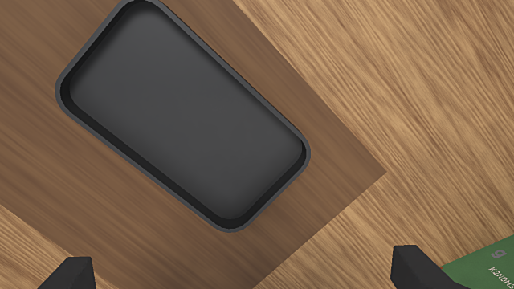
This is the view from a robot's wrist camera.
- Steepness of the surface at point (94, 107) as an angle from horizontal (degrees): 0 deg
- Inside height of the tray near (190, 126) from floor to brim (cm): 1.5 cm
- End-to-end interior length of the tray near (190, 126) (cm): 15.8 cm
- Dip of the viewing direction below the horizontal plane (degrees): 72 deg
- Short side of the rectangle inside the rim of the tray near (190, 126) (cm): 8.9 cm
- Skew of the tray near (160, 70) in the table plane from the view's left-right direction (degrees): 44 deg
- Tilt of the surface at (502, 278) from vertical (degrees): 0 deg
